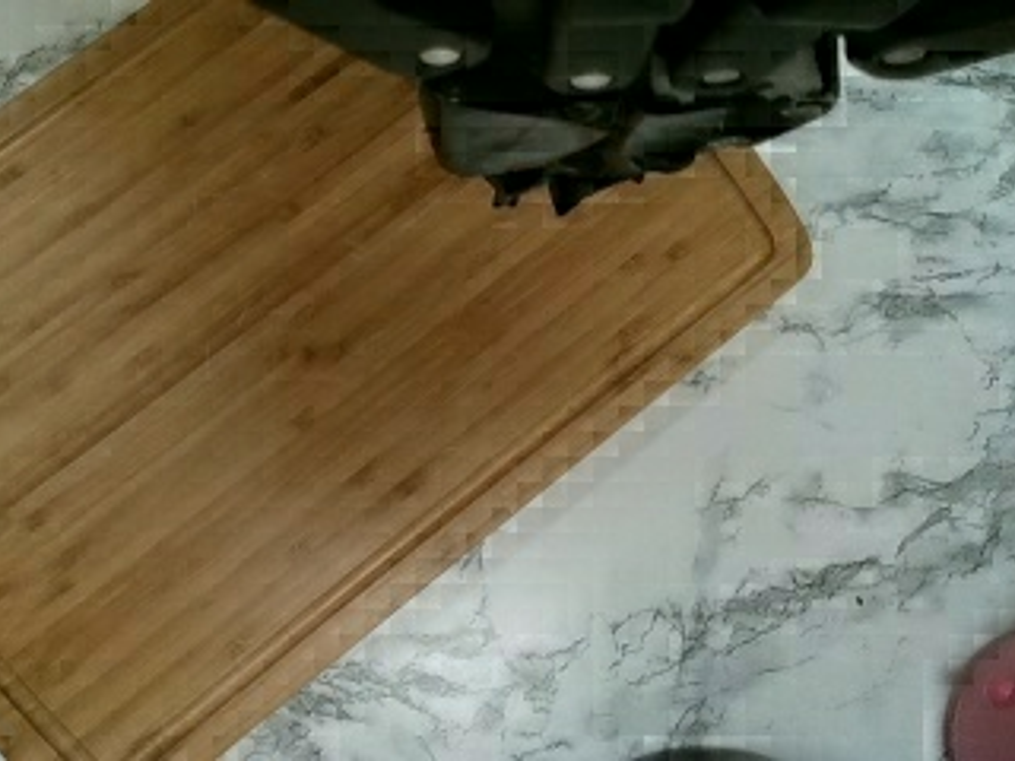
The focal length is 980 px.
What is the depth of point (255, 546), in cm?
41.2
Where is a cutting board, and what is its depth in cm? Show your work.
Location: (283, 413)
Opposite edges: (63, 63), (458, 556)
Apparent size = √((458 - 63)² + (556 - 63)²) = 632 px
Real size ≈ 29.1 cm
Depth = focal length × real size / apparent size = 980 × 29.1 / 632 = 45.1 cm
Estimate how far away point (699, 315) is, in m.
0.427
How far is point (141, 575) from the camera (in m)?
0.412
